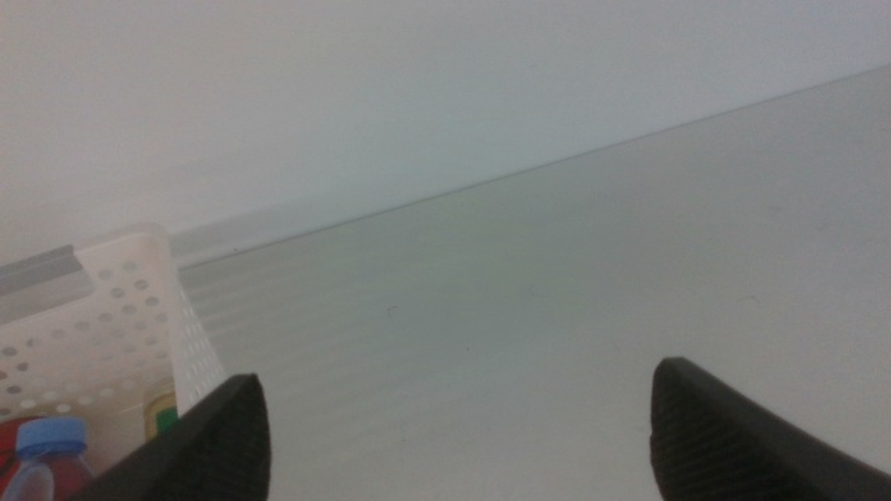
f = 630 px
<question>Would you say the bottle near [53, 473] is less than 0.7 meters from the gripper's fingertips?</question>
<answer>Yes.</answer>
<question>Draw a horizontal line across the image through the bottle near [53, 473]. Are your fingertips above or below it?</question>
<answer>Above.</answer>
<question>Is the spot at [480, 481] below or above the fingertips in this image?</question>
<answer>Below.</answer>
